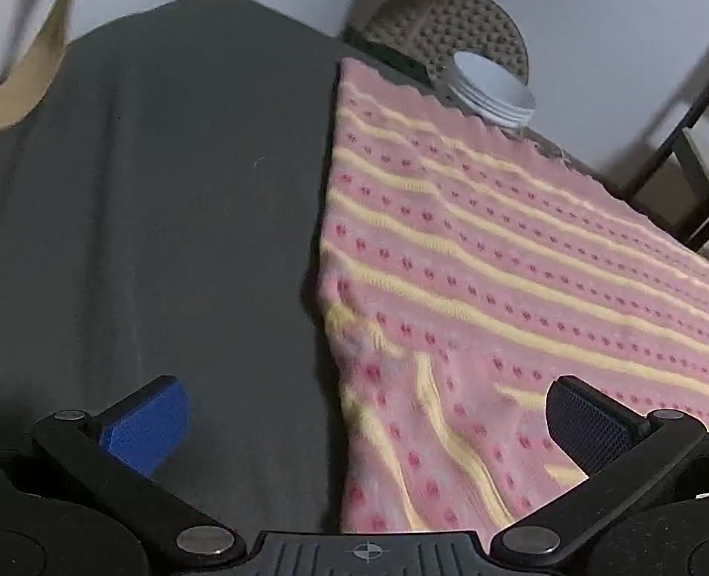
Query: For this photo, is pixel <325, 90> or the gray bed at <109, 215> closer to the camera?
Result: gray bed at <109, 215>
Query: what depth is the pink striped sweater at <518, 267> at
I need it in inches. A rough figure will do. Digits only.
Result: 15
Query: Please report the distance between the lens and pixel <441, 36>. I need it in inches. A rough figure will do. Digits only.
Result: 58
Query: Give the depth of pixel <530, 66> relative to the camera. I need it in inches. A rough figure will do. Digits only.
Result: 61
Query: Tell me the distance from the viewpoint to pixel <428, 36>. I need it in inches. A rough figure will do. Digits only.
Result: 57
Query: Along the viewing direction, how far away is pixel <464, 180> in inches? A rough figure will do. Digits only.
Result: 17
